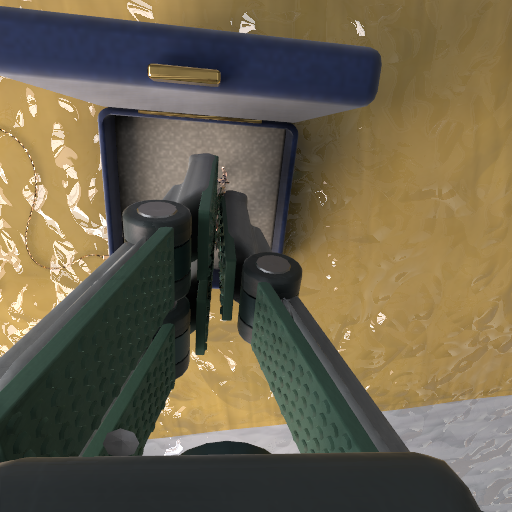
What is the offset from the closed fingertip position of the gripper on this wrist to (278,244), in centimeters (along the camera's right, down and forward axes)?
(3.0, 0.4, 4.0)

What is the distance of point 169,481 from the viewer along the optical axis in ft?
0.073

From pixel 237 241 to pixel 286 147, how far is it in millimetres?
85

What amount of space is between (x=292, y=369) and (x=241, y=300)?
0.038 metres

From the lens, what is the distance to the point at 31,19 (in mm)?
83

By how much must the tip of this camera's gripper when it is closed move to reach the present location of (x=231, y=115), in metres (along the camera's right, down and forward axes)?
(0.007, -0.050, -0.009)

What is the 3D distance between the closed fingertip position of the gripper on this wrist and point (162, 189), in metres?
0.057

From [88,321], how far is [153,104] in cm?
9.7

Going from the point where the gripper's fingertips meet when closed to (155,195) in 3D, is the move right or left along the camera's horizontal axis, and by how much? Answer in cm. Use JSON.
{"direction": "left", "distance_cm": 3.8}

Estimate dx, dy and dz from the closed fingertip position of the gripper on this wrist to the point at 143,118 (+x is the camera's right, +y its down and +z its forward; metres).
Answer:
(-0.039, -0.059, 0.021)

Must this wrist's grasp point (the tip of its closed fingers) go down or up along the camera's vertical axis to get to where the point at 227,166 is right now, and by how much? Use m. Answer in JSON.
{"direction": "up", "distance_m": 0.038}

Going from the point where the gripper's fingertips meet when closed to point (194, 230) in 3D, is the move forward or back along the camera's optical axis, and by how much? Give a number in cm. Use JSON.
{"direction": "back", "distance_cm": 3.9}

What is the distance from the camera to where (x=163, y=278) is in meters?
0.105

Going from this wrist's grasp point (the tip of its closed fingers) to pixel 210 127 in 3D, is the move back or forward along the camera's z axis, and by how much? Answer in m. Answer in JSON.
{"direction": "forward", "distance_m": 0.025}

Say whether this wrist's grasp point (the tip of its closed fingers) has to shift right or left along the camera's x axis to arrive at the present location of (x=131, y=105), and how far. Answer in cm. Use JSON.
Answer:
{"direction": "left", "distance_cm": 3.2}

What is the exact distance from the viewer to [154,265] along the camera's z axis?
3.81 inches

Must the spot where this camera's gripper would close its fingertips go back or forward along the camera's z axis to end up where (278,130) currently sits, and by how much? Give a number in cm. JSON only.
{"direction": "forward", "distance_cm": 2.9}

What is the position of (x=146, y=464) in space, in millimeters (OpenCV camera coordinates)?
(-7, 13, 23)

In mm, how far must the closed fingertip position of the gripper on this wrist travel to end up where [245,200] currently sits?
21

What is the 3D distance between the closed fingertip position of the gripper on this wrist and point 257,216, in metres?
0.055
